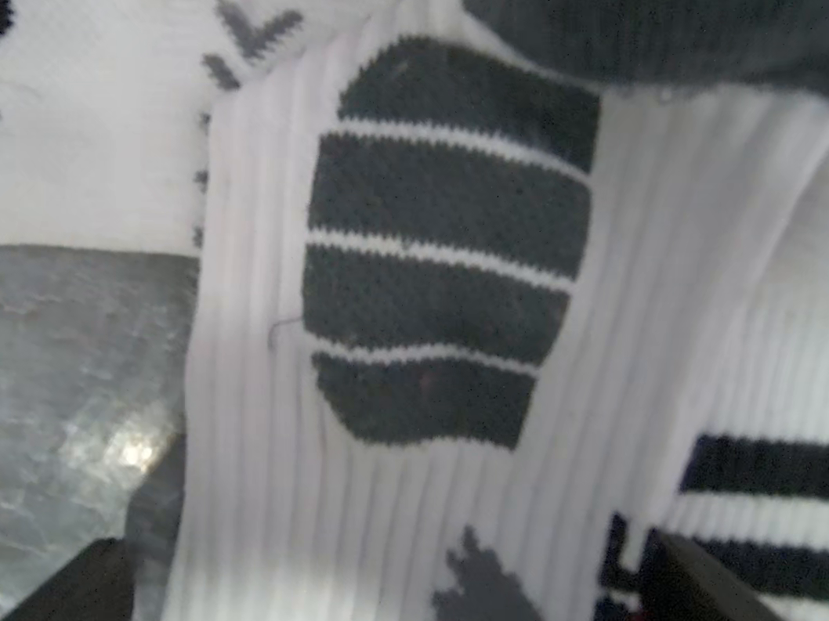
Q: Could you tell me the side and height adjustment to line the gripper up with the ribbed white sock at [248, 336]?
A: 0.020 meters left, 0.042 meters up
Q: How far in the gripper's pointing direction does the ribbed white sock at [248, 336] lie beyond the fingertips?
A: roughly 0.008 meters
